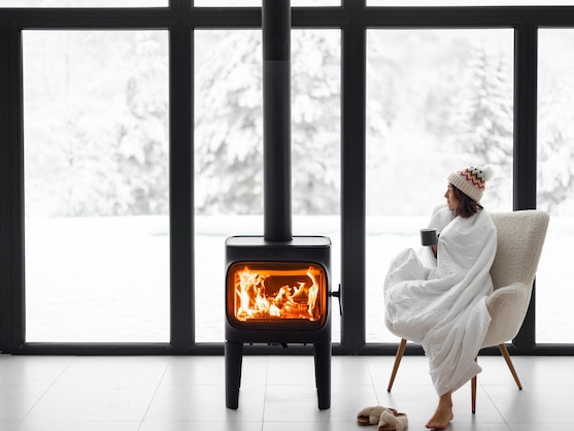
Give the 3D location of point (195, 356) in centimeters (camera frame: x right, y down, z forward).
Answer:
(-51, 78, 475)

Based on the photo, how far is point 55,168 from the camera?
15.5 feet

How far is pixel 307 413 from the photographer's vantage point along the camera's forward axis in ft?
12.2

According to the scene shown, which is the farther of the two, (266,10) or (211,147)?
(211,147)

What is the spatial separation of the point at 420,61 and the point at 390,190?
718mm

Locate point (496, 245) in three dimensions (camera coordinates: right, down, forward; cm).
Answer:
(94, 14, 389)

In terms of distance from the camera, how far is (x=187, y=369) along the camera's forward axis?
175 inches

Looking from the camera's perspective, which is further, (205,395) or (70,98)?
(70,98)

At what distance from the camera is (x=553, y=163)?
4.73 meters

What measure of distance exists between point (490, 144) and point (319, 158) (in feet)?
3.06

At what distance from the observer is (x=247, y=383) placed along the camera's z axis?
421cm

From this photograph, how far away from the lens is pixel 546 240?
4.76 meters

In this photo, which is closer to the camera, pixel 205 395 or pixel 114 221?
pixel 205 395

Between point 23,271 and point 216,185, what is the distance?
118 centimetres

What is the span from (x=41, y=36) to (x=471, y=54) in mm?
2350

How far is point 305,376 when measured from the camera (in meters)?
4.33

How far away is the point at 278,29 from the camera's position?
3920mm

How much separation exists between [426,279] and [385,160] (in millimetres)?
964

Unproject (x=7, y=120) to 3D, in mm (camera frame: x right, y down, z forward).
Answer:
(-1531, -522, 4699)

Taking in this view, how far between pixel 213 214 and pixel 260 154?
16.6 inches

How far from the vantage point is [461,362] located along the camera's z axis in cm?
363
